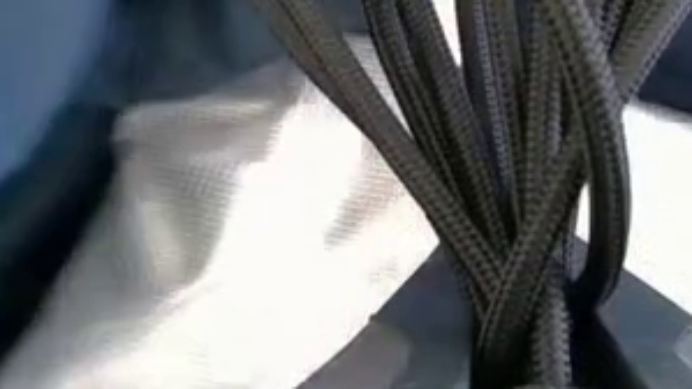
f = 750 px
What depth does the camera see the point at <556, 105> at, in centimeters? The estimated depth of the point at <556, 105> from the camera is 7.9 cm.
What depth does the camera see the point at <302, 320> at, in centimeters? The estimated depth of the point at <302, 320> from the camera is 24.9 cm.
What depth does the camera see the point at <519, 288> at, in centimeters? The estimated depth of the point at <519, 288> from the camera is 7.8 cm.
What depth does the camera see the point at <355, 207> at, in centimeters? The estimated depth of the point at <355, 207> from the camera is 26.4 cm.
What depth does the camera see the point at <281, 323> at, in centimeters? The estimated depth of the point at <281, 323> from the camera is 24.9 cm.
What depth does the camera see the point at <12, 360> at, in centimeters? The estimated depth of the point at <12, 360> from the camera is 25.5 cm.
